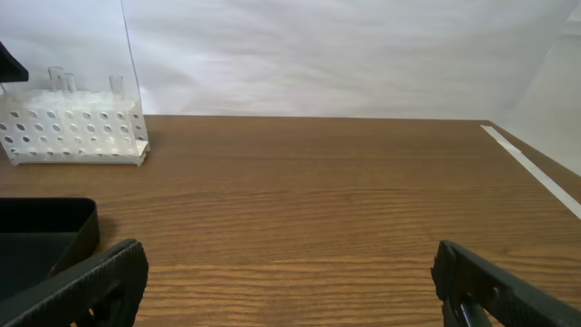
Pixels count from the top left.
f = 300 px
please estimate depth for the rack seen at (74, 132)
It's roughly 415 mm from the lens.
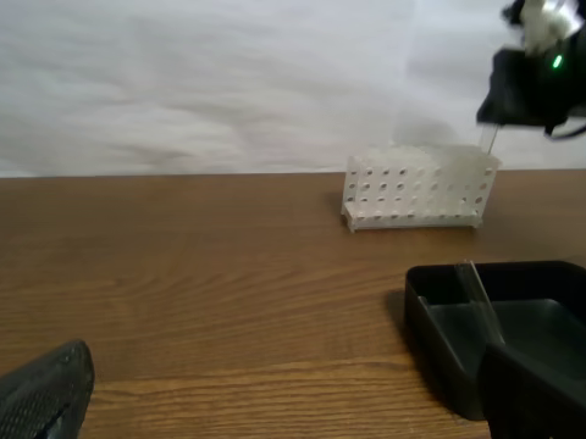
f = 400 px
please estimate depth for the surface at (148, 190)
It's roughly 566 mm from the lens.
